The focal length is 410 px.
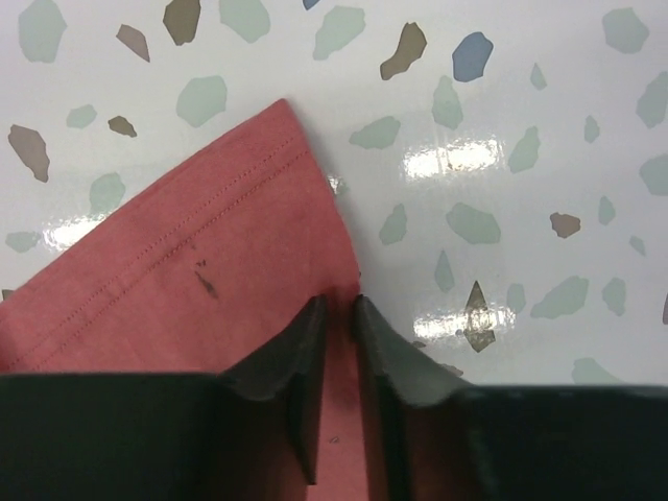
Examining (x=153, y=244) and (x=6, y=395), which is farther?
(x=153, y=244)

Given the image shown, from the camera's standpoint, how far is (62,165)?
146 mm

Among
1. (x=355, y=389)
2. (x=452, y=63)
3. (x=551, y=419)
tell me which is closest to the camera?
(x=551, y=419)

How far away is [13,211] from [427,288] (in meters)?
0.155

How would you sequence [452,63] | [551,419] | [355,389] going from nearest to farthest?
[551,419] < [452,63] < [355,389]

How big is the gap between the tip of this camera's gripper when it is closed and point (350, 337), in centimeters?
1.3

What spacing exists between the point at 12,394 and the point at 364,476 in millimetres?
154

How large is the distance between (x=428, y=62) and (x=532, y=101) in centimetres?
3.7

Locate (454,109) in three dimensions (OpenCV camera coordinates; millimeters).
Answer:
(38, -50, 137)

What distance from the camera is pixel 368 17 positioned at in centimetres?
13.2

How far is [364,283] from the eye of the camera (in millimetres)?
151

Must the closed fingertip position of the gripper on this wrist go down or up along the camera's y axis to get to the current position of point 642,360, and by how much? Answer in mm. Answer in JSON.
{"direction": "down", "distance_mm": 21}

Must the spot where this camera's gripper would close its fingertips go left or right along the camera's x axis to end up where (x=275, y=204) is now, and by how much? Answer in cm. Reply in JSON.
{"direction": "left", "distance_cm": 2.2}

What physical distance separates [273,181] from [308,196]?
0.042ft

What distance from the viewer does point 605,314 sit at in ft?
0.492

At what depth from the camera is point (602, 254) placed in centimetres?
14.5

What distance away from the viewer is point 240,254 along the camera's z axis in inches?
5.73

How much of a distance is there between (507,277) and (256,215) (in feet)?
0.303

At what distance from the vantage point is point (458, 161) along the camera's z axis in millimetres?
140

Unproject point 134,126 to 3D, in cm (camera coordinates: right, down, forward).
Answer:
(-7.3, -4.5, 14.2)

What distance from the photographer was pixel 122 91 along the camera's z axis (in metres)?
0.140

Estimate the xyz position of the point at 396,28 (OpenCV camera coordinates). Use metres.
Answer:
(0.017, -0.074, 0.132)

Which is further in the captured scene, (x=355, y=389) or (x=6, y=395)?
(x=355, y=389)

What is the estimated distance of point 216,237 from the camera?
0.145 m

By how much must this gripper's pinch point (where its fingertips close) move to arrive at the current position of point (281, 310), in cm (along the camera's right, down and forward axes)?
(-2.1, 0.2, 0.0)

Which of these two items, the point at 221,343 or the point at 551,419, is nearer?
the point at 551,419

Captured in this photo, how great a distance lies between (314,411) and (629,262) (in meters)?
0.125
